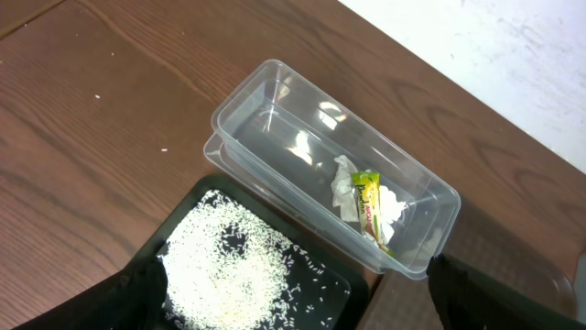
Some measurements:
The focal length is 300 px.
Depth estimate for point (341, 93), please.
~53.7 centimeters
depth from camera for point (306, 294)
~40.4 centimeters
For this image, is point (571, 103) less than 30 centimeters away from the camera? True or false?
false
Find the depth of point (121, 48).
~47.5 centimeters
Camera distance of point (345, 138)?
~44.4 centimeters
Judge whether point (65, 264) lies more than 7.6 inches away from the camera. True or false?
true
